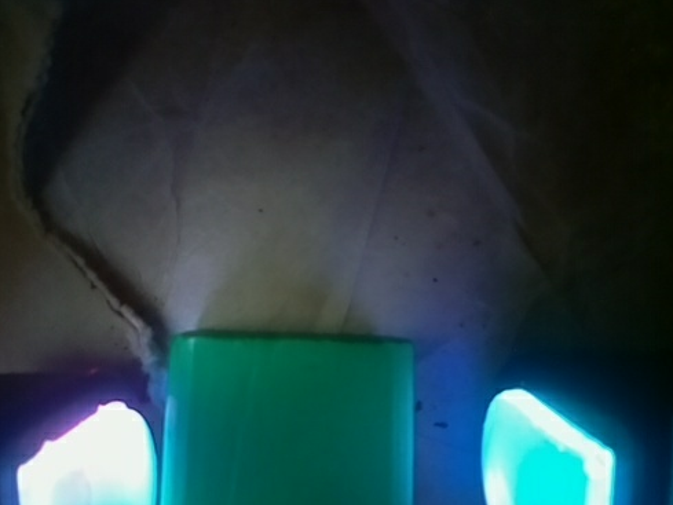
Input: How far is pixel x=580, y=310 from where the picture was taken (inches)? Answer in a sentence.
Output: I'd say 3.0 inches.
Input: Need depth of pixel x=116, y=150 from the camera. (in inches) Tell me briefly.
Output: Maybe 3.1 inches.
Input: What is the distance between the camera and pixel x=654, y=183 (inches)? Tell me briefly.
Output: Approximately 3.1 inches.
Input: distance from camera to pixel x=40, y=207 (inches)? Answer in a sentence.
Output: It's 3.0 inches away.
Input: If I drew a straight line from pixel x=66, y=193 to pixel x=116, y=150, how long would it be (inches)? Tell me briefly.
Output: roughly 0.5 inches
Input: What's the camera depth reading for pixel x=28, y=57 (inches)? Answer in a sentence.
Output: The depth is 3.2 inches.
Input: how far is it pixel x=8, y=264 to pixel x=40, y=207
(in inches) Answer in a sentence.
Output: That's roughly 0.5 inches.
